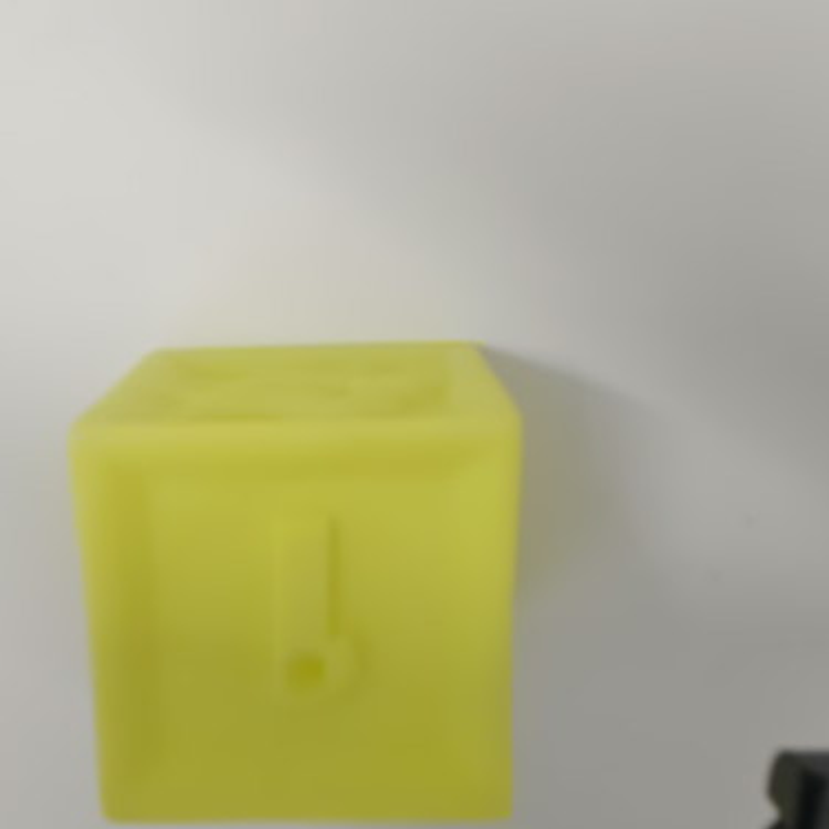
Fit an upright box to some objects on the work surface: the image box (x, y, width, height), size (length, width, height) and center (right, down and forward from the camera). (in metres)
yellow cube: [71, 343, 449, 477]; [0.055, 0.052, 0.053]; [-0.016, 0.019, 0.160] m

